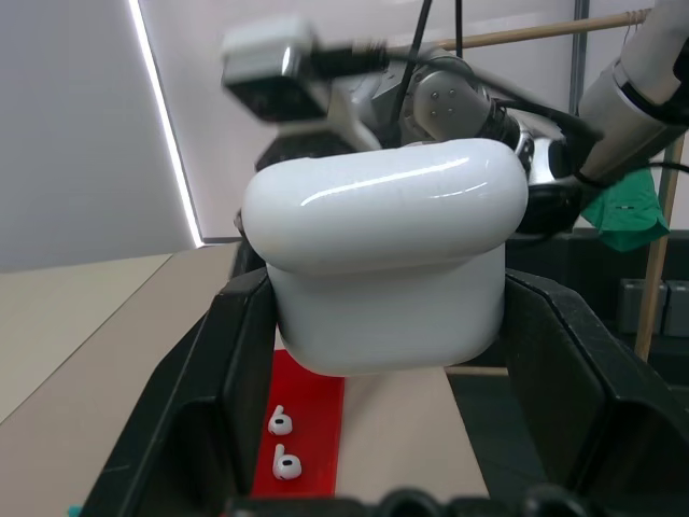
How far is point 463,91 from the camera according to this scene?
0.284 metres

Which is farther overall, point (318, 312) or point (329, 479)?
point (329, 479)

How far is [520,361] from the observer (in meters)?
0.086

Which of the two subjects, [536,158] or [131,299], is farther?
[131,299]

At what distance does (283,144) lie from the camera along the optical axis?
229mm

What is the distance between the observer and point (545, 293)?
81 millimetres

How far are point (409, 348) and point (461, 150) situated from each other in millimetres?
42

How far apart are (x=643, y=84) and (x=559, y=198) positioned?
0.089 metres

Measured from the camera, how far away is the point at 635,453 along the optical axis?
0.060m

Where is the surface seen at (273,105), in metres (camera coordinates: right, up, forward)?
(-0.031, 0.069, 0.188)

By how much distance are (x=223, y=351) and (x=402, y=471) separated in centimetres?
22.0

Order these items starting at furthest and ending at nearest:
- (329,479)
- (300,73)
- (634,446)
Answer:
1. (329,479)
2. (300,73)
3. (634,446)

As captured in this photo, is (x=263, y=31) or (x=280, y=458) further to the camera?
(x=280, y=458)

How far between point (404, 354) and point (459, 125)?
0.246 metres

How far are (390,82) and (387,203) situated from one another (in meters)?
0.232

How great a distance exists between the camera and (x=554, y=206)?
1.050 ft

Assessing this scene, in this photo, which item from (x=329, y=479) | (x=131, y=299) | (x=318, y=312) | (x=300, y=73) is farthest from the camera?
(x=131, y=299)

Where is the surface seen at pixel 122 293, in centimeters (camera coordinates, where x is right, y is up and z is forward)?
(-30.0, -4.5, 57.0)

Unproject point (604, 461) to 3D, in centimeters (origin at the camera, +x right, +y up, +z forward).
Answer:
(3.9, -3.0, 6.3)

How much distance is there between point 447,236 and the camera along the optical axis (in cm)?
7.5

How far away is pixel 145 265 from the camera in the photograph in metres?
0.669

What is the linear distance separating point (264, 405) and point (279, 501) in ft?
0.107

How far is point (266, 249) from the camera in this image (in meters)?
0.079
